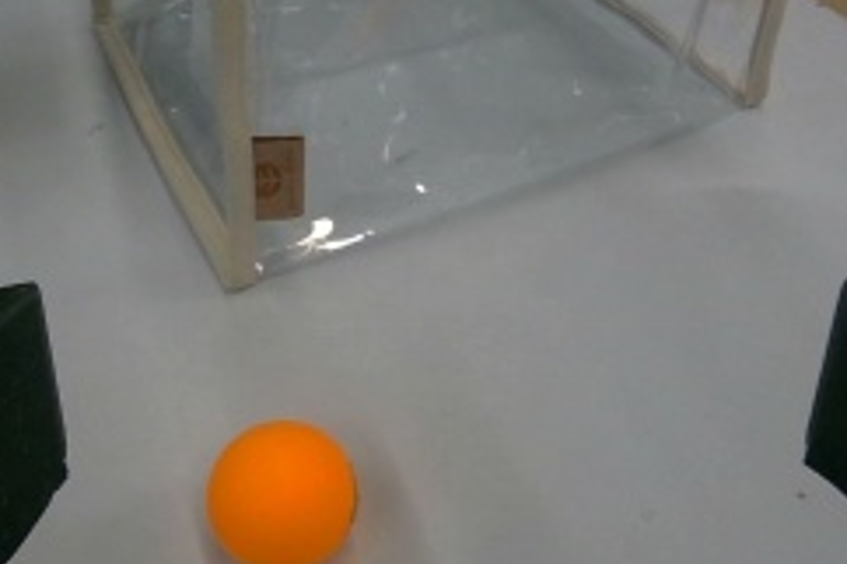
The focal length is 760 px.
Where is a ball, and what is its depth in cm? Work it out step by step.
Position in the image: (278, 492)
Endpoints: (208, 499), (358, 499)
Apparent size = 358 - 208 = 150 px
Real size ~ 3.9 cm
Distance = focal length * real size / apparent size = 760 * 3.9 / 150 = 19.8 cm
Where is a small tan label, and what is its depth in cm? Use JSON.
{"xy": [278, 180], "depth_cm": 25.5}
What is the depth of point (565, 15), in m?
0.393
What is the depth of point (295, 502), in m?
0.188
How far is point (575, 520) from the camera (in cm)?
21.8
